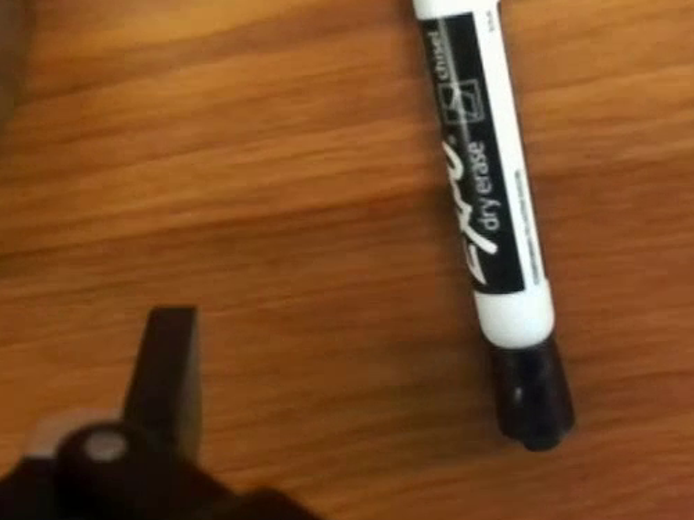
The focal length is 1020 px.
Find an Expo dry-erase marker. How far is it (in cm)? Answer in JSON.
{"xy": [481, 171], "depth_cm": 22.2}
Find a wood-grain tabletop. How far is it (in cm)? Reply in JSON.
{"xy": [247, 68], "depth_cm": 23.8}
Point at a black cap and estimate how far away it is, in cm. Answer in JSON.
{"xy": [532, 398], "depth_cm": 23.8}
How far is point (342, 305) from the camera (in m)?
0.252
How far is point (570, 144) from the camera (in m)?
0.237
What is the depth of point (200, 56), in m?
0.238
